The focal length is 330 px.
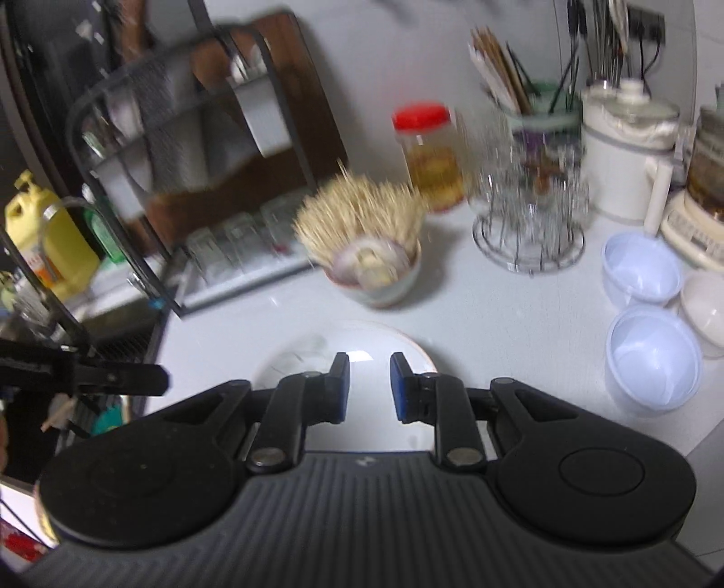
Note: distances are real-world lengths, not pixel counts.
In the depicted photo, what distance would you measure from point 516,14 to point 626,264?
47.5cm

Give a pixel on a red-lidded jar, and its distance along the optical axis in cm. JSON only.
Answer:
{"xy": [430, 158], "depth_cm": 50.5}

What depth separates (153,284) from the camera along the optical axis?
17.84 inches

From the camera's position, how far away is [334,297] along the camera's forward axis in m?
0.46

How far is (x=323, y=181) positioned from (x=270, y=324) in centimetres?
23.2

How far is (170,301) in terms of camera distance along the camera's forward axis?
0.48m

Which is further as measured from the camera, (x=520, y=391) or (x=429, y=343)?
(x=429, y=343)

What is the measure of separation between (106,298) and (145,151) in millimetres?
503

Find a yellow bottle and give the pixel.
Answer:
(50, 235)

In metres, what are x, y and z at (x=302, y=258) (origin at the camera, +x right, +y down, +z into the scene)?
(-0.098, -0.031, 0.510)

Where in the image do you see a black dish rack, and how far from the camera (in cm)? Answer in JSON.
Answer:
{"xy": [181, 181], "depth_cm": 39.2}

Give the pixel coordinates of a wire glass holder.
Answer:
(530, 235)

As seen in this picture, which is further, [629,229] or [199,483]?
[629,229]

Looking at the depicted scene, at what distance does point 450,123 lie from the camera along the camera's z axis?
48.2 centimetres

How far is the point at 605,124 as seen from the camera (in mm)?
353

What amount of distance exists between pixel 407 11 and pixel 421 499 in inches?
23.74

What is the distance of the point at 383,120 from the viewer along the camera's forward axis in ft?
1.76

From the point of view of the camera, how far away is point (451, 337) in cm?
36.6

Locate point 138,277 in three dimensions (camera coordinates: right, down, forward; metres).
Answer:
(-0.440, -0.001, 0.540)

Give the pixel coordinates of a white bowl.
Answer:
(706,312)

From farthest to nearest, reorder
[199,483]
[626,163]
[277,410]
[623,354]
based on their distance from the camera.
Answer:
[626,163]
[623,354]
[277,410]
[199,483]

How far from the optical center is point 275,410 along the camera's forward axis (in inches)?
2.92
